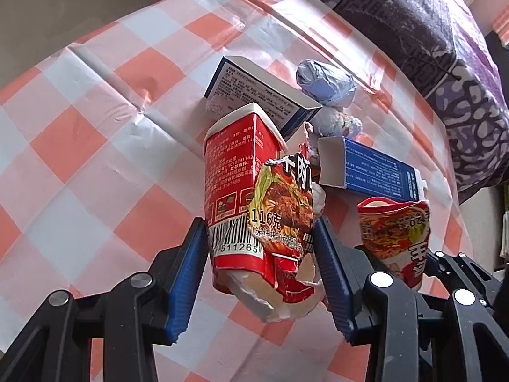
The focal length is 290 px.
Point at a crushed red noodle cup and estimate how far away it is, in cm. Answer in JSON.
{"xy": [258, 194], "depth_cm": 10.7}
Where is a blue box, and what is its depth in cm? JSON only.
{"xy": [354, 166], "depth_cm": 25.5}
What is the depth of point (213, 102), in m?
0.276
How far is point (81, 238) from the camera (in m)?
0.184
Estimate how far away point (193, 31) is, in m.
0.323
